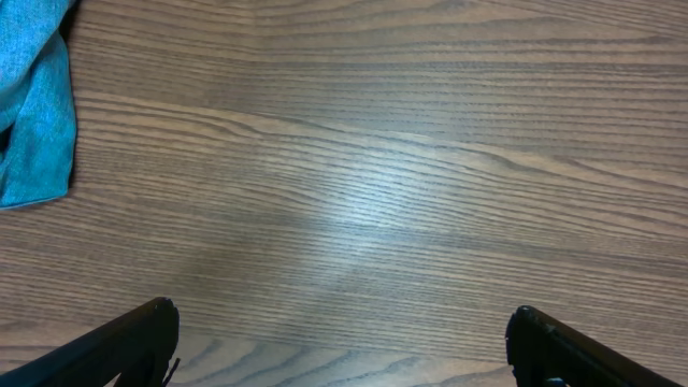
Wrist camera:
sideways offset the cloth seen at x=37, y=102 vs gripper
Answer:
198 mm to the left
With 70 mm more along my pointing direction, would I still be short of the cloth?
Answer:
yes
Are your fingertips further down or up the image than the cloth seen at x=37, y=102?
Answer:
down
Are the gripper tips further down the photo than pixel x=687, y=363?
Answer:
no
